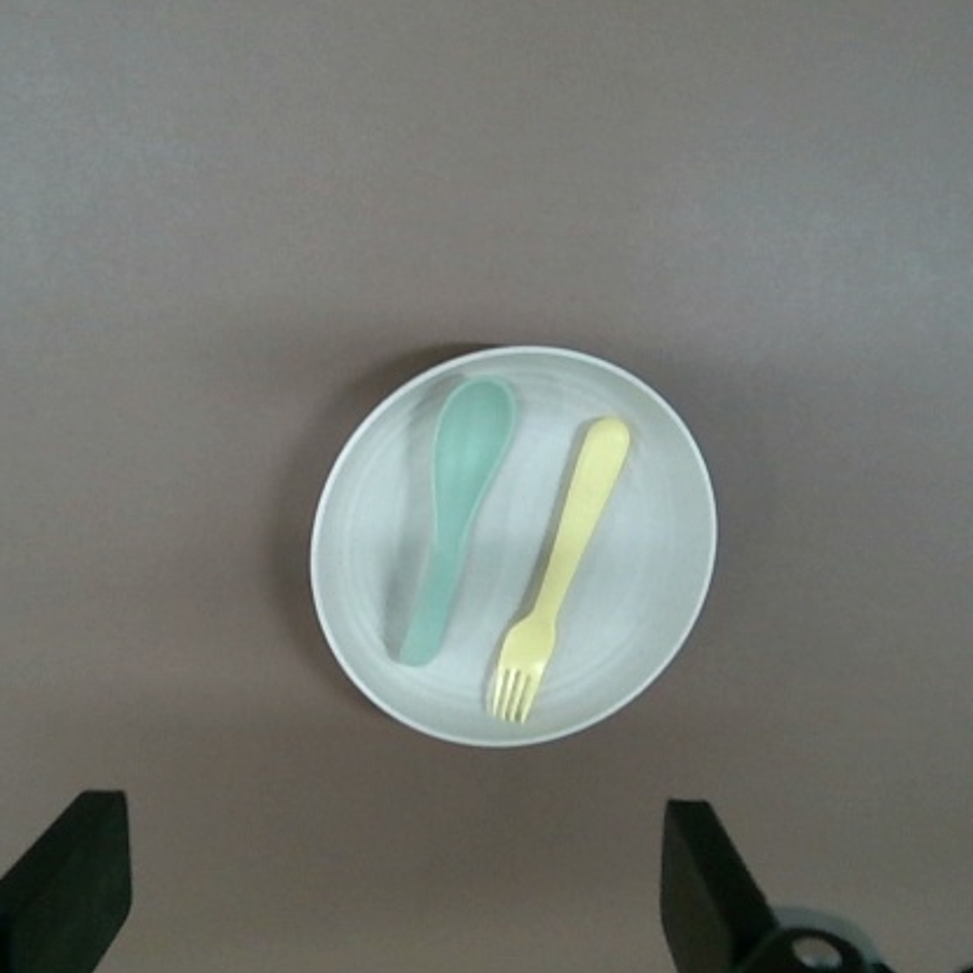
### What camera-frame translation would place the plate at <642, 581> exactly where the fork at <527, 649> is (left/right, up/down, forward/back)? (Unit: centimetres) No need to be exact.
left: 6 cm, down: 3 cm, back: 1 cm

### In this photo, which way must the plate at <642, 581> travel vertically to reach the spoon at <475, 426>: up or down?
up

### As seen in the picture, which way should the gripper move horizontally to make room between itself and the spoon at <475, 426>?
left

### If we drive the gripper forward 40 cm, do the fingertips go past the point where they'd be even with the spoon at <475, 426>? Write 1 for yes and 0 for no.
1

